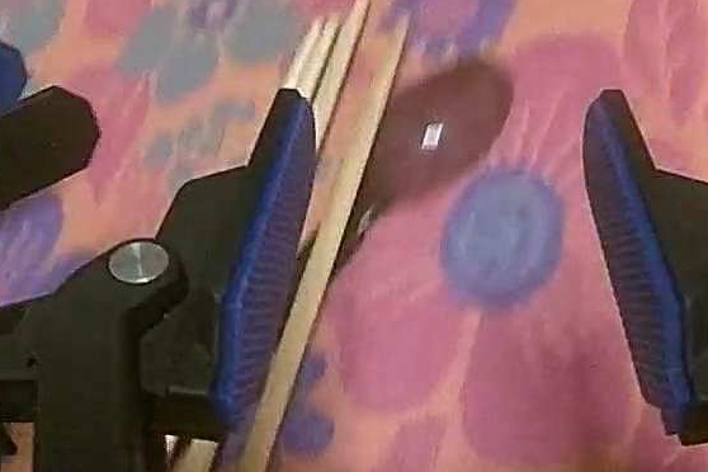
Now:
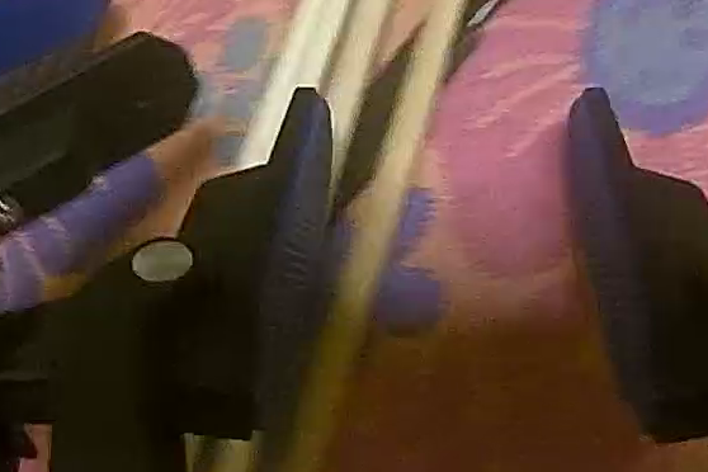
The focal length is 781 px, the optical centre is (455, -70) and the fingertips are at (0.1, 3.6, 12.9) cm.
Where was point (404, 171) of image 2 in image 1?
[302, 340]
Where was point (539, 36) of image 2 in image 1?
[408, 237]
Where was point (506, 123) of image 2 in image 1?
[385, 301]
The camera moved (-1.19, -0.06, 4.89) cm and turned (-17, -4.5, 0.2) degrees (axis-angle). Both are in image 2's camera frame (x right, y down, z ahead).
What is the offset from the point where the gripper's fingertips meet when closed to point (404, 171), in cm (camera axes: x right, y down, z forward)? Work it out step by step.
In image 1: (302, 340)
Lens distortion: too large to triangulate
Estimated depth ~ 14.0 cm
Right of the camera ~ -1.0 cm
Down from the camera ~ 4.5 cm
From the fingertips = (right, down, depth) - fingertips = (-1.0, 4.5, 14.0) - (0.1, 3.6, 12.9) = (-1.1, 0.9, 1.1) cm
Would the fingertips close on that exact spot? maybe
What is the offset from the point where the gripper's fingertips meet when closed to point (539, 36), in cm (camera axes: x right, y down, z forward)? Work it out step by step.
In image 1: (408, 237)
Lens distortion: large, but it has little effect on this depth
Without the rotation = (408, 237) rotated by (17, 4.5, -0.2) degrees = (472, -9)
Parallax in x = 472 - 539 = -67 px
Pixels from centre = 472 - 455 = 17 px
Depth = (focal length * move right - pixels from centre * move ahead) / parallax = (781 * (-1.19) - 17 * 4.89) / (-67) = (-929.39 - 83.13) / (-67) = -1012.52 / (-67) = 15.1 cm
Right of the camera = (x - centre x) * depth / focal length = (539 - 455) * 15.1 / 781 = 1.6 cm
Down from the camera = (y - centre y) * depth / focal length = (36 - (-70)) * 15.1 / 781 = 2.0 cm
From the fingertips = (right, down, depth) - fingertips = (1.6, 2.0, 15.1) - (0.1, 3.6, 12.9) = (1.5, -1.6, 2.2) cm
Would the fingertips close on that exact spot? no
